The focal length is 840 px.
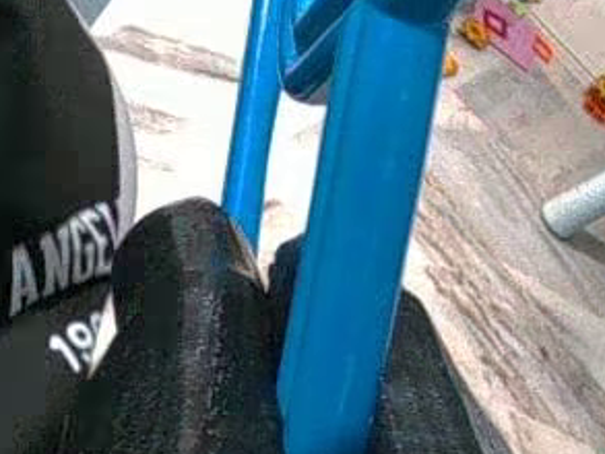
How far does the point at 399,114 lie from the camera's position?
0.06m

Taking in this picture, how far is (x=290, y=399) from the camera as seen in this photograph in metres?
0.06

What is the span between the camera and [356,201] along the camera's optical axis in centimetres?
6.3

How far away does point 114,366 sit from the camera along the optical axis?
2.64 inches

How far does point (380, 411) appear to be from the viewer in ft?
0.22

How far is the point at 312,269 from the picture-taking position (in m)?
0.06

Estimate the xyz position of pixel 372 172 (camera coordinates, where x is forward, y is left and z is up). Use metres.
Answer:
(0.063, -0.005, 0.004)

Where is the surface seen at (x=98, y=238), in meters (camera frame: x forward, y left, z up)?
(0.269, 0.066, -0.004)

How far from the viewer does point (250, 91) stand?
0.464 feet

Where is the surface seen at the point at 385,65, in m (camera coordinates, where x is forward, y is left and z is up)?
(0.063, -0.006, 0.012)

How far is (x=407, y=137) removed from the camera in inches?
2.50

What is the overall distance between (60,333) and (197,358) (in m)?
0.20

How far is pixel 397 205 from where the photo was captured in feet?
0.21
